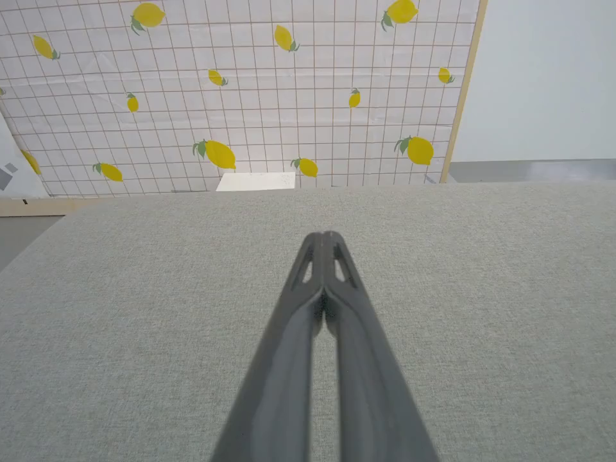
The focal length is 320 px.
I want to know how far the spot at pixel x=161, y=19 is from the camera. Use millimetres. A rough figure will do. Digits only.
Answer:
710
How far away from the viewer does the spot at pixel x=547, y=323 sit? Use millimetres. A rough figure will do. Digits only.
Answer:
242
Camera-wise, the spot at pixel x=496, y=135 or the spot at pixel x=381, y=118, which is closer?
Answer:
spot at pixel x=381, y=118
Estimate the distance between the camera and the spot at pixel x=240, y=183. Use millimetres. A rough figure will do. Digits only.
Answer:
923
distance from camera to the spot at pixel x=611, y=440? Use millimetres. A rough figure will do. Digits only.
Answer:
179
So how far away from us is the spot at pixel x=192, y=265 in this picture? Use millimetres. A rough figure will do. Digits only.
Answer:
309
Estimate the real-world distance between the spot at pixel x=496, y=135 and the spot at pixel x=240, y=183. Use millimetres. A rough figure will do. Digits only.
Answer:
912
